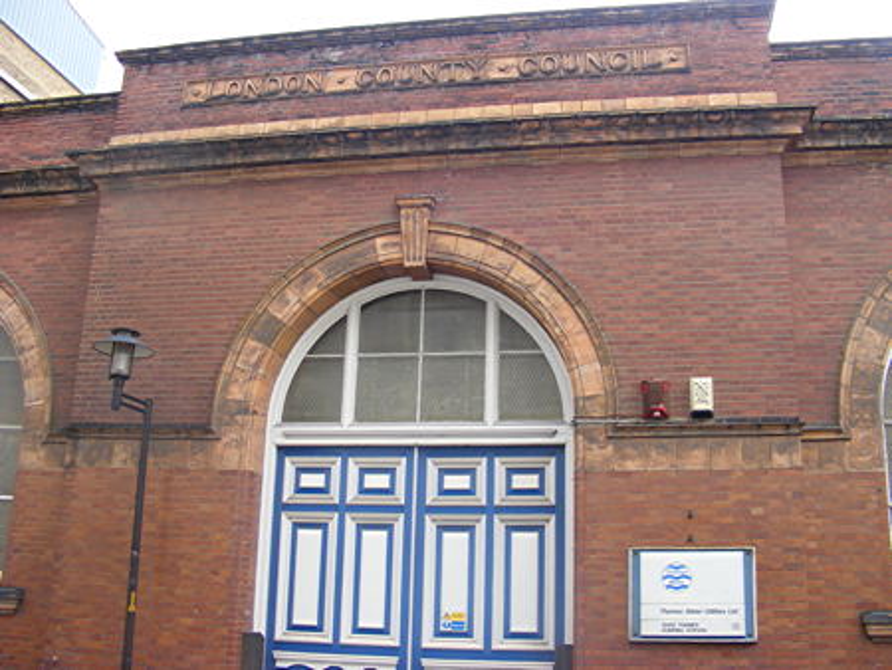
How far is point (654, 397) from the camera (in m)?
7.14
